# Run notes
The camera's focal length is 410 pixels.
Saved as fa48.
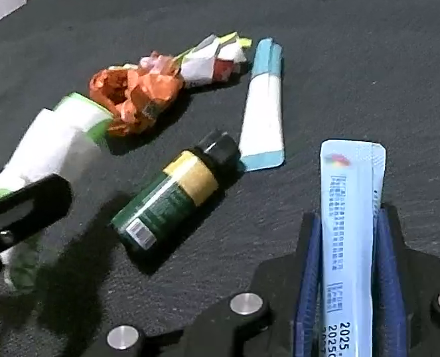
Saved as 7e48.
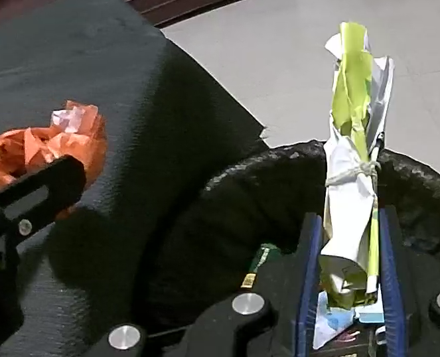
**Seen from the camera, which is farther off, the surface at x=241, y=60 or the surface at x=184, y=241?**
the surface at x=241, y=60

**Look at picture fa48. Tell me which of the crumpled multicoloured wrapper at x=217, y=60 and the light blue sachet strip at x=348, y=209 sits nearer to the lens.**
the light blue sachet strip

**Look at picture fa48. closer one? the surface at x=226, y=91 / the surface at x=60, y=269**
the surface at x=60, y=269

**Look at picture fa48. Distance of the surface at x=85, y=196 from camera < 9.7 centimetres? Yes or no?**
no

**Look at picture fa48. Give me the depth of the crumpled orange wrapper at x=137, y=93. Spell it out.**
twenty-one centimetres

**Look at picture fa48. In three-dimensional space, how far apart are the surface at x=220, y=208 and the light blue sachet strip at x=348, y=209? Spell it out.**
eight centimetres

